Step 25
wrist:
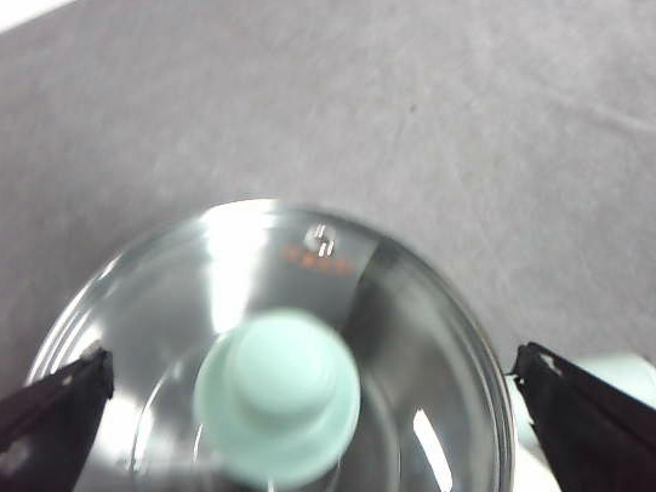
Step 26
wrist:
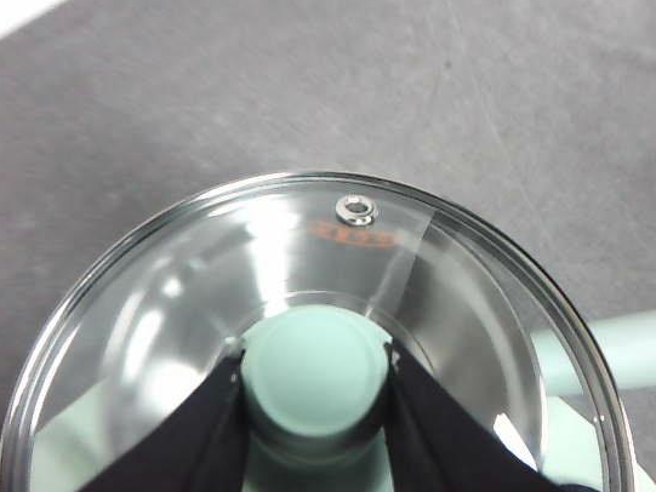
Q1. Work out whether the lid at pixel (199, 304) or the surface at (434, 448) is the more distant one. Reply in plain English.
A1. The lid at pixel (199, 304), it's more distant.

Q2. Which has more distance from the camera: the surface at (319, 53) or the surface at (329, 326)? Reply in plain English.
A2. I'd go with the surface at (319, 53).

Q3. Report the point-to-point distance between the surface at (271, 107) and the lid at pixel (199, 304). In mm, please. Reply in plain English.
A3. roughly 288 millimetres

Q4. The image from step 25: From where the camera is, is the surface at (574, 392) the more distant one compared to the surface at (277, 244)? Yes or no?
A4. no

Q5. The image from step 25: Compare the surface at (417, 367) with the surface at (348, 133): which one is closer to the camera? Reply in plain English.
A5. Looks like the surface at (417, 367).

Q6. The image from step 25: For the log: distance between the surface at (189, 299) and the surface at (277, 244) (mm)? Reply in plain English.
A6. Straight line: 41 millimetres.

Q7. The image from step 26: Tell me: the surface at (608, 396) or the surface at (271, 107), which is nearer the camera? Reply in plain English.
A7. Going with the surface at (608, 396).

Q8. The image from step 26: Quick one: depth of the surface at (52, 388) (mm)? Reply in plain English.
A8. It's roughly 148 millimetres from the lens.

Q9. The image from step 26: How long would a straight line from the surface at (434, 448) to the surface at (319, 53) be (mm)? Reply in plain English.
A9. Straight line: 415 millimetres.

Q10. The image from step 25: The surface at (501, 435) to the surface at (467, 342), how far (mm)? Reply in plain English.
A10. It's about 35 millimetres.

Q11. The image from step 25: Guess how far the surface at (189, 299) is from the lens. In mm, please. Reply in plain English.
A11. The surface at (189, 299) sits about 216 millimetres away.

